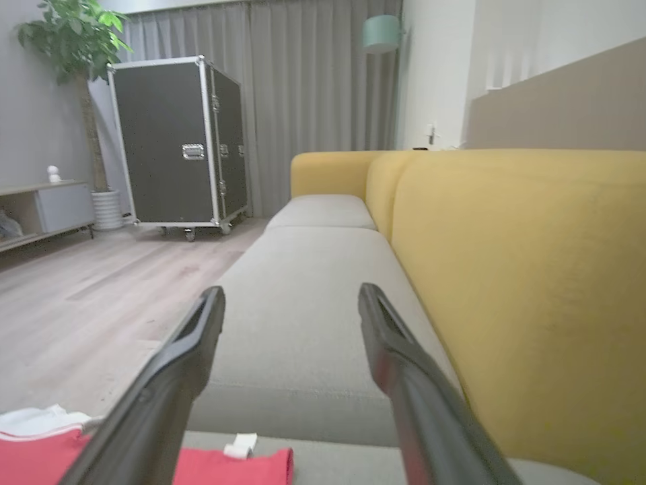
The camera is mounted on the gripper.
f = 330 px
For the jersey located at 23,451 versus the spot at pixel 99,154, the deeper object is the spot at pixel 99,154.
Of the spot at pixel 21,381 and the spot at pixel 305,142, the camera is farther from the spot at pixel 305,142.
Looking through the camera, the spot at pixel 52,100 is about 2.63 meters away.
Between the spot at pixel 428,157 and the spot at pixel 99,74, the lens is nearest to the spot at pixel 428,157.
In this image, the depth of the spot at pixel 99,406 is roughly 0.85 meters.
